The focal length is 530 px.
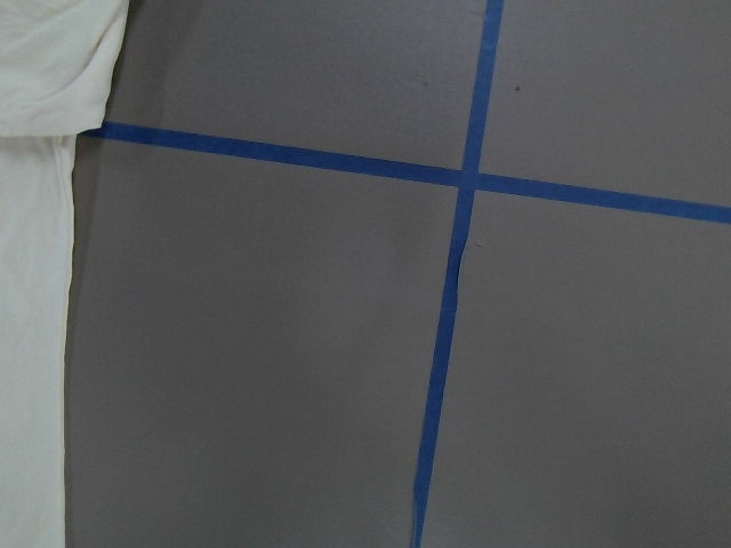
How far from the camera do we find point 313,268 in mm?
317

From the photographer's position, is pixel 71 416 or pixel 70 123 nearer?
pixel 70 123

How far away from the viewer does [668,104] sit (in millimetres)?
319

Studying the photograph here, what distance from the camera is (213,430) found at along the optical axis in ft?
1.051

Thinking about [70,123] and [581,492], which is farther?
[581,492]

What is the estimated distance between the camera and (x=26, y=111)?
29.5 centimetres

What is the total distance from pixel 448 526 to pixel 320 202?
21.7cm

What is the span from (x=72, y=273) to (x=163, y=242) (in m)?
0.056

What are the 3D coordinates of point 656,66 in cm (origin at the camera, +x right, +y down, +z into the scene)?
(17.4, -12.4, 31.7)

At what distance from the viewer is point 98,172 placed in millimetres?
309

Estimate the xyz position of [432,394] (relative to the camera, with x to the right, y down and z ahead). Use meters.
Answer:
(0.040, 0.075, 0.325)

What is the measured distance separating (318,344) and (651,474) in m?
0.227

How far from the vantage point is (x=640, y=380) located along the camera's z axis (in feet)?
1.081

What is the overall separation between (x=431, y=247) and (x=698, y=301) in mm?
171

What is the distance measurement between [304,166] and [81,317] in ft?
0.524

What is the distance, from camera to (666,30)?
0.316 metres

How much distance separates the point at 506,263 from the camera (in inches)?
12.65

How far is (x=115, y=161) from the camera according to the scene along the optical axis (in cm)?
30.9

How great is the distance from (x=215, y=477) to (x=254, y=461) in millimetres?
25

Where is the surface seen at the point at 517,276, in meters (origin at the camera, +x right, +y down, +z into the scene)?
(0.092, 0.003, 0.322)
